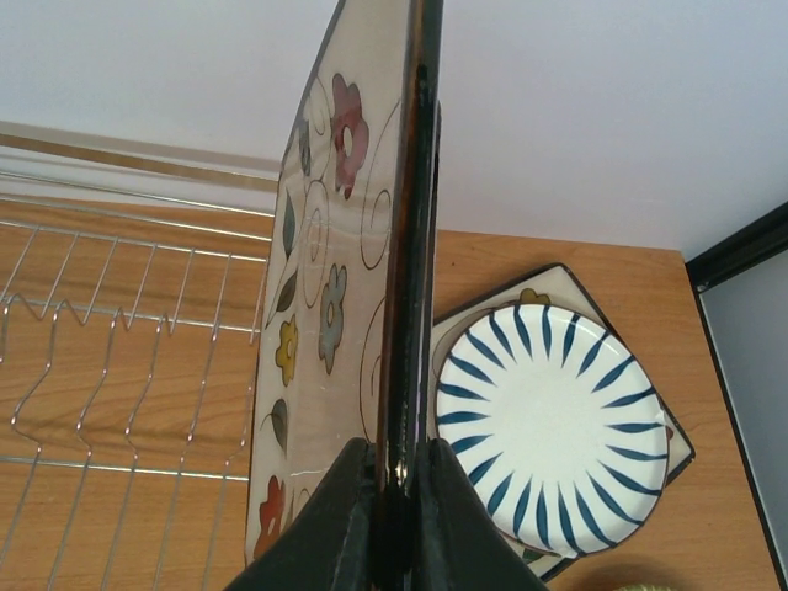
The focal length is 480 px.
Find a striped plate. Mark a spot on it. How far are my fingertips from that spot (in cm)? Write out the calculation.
Where the fingertips would meet: at (401, 457), depth ≈ 9.6 cm
Striped plate: at (550, 419), depth ≈ 40.2 cm
Forward = object depth − fingertip depth = 40.2 − 9.6 = 30.6 cm
Right of the fingertips ≈ 13.0 cm
Down from the fingertips ≈ 7.3 cm
Total distance = √(forward² + right² + down²) = √(30.6² + 13.0² + 7.3²) = 34.0 cm
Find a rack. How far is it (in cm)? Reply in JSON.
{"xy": [129, 302], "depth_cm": 39.0}
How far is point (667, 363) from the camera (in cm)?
46.7
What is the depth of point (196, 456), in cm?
35.4
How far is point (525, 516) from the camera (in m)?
0.36
